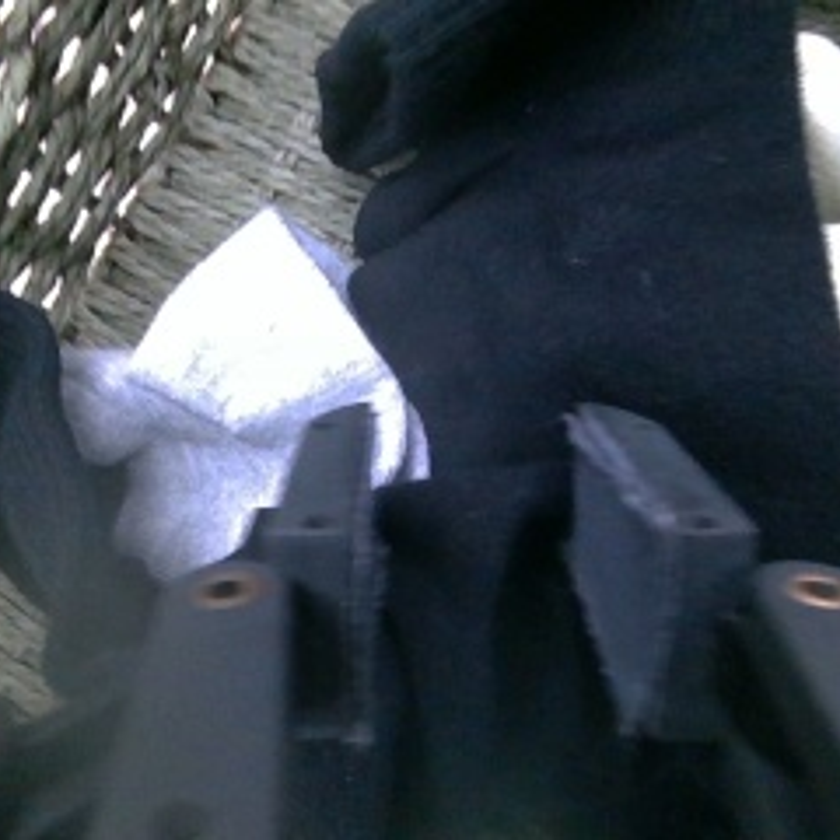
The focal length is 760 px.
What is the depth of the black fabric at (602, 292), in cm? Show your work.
Actual size: about 7.4 cm
Edge pixels: (368, 330), (825, 257)
Size in the image = sqrt((825 - 368)^2 + (330 - 257)^2) = 463 px
Distance = focal length * actual size / size in the image = 760 * 7.4 / 463 = 12.1 cm
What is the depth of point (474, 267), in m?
0.13
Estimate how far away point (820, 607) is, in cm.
6.5
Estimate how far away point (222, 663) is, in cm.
6.0
